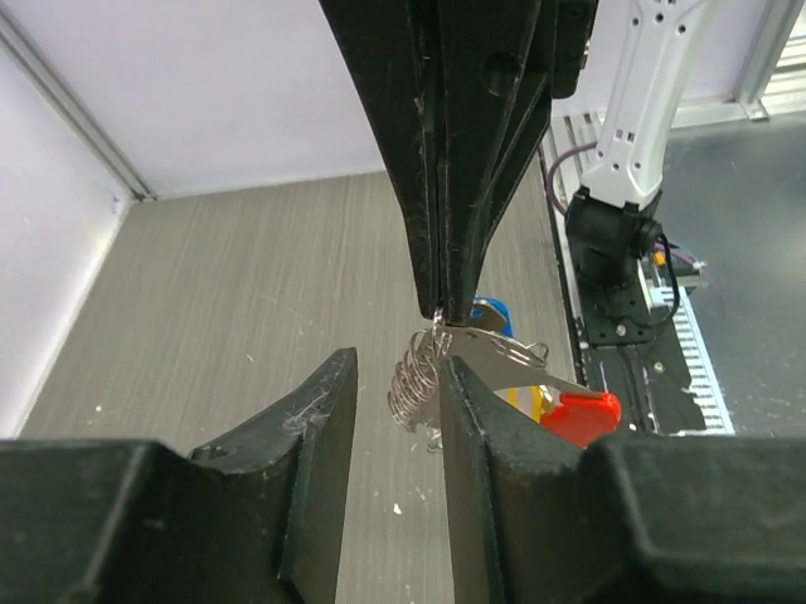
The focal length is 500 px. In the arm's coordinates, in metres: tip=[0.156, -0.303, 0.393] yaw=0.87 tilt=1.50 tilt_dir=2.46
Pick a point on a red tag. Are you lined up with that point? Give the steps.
Red tag: at (582, 415)
Spot straight below the gripper: (491, 557)
Gap right in the picture ~ 0.059 m
Gap up in the picture ~ 0.001 m
Picture right, in the arm's axes = (cos(yaw), sin(yaw)) = (cos(0.87), sin(0.87)) = (0.645, 0.764)
Picture up, in the arm's axes = (-sin(yaw), cos(yaw)) = (-0.764, 0.645)
Move = gap right * picture right + gap up * picture up = 0.059 * (0.645, 0.764) + 0.001 * (-0.764, 0.645) = (0.037, 0.046) m
Goal = tip + move = (0.156, -0.303) + (0.037, 0.046) = (0.193, -0.257) m
Length of the move = sqrt(0.037**2 + 0.046**2) = 0.059 m
Lined up (within 0.02 m)? 0.059 >= 0.02, so no
